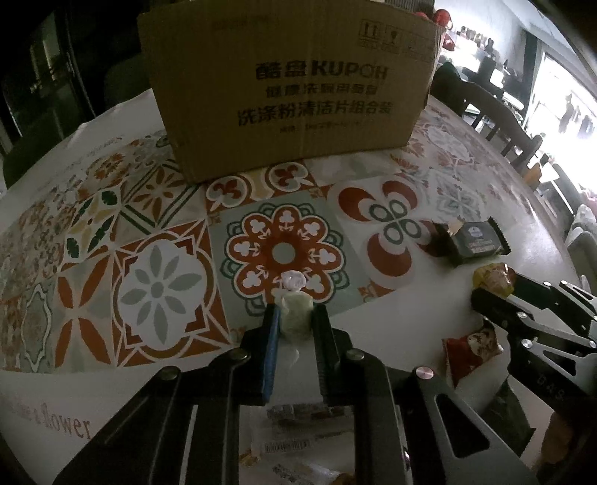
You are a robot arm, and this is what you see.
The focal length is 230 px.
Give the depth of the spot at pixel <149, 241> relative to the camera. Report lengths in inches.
Its depth is about 5.9 inches.
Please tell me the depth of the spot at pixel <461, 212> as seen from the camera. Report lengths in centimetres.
17.5 centimetres, roughly.
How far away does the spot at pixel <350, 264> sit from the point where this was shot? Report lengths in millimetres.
145 millimetres.
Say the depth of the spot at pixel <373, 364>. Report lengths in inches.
Close to 2.8 inches.
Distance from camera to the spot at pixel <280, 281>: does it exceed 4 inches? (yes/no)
yes
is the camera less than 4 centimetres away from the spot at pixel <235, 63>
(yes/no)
no
